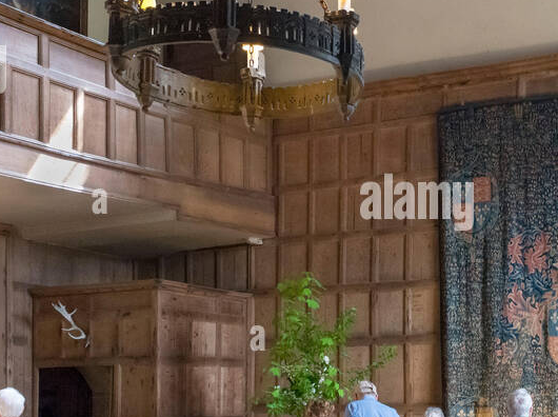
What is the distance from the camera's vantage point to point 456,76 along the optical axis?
9266mm

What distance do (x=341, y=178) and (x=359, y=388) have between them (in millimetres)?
3696

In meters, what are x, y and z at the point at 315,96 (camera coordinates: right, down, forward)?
(0.20, -0.60, 5.38)

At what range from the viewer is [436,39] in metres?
9.38

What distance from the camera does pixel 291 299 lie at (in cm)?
962

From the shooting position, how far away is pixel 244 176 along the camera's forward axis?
10015mm

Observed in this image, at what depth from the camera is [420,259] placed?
9.22 meters

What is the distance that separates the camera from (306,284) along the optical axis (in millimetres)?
8998

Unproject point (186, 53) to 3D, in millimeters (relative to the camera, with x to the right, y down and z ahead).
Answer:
(-929, -1604, 10669)

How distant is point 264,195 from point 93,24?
2.53 meters

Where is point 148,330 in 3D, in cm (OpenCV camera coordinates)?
(-115, 110, 922)

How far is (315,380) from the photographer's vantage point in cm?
842

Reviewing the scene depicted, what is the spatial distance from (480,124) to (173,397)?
3.75m

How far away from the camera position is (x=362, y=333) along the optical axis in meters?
9.50

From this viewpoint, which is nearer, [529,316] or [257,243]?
[529,316]

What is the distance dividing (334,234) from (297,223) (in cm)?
45

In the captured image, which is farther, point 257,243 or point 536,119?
point 257,243

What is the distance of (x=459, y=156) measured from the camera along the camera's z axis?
9068 mm

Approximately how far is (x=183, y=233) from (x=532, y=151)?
3.48m

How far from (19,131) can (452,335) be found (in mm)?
3979
